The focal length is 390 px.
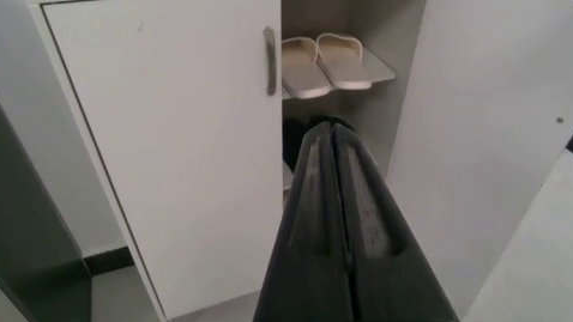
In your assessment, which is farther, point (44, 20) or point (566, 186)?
point (566, 186)

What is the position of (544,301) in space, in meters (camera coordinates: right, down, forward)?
(0.742, 0.403, 1.100)

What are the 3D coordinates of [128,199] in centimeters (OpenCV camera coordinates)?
(-22.8, 5.6, 57.9)

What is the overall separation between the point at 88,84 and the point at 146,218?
237 millimetres

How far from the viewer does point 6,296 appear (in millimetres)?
614

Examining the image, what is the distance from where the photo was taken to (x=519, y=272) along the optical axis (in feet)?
3.779

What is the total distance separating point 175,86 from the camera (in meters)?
0.492

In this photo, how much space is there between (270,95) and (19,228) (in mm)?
501

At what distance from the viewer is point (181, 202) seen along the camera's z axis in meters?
0.610

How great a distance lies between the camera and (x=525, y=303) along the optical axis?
109.2 cm

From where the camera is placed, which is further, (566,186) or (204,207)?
(566,186)

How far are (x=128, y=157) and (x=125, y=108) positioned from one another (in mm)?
75

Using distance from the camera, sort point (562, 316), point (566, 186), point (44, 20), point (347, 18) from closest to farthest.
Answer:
point (44, 20), point (347, 18), point (562, 316), point (566, 186)

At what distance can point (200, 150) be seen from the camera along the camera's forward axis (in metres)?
0.561

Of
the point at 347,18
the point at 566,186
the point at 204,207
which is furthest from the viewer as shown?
the point at 566,186

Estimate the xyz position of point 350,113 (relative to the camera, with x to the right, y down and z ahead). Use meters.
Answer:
(0.154, -0.114, 0.934)

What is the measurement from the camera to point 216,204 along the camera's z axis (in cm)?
61.6

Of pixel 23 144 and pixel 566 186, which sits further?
pixel 566 186

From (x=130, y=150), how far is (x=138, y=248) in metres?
0.210

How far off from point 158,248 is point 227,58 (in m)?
0.357

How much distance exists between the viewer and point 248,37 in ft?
1.591

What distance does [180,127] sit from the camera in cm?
52.9

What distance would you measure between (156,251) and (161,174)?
181 millimetres
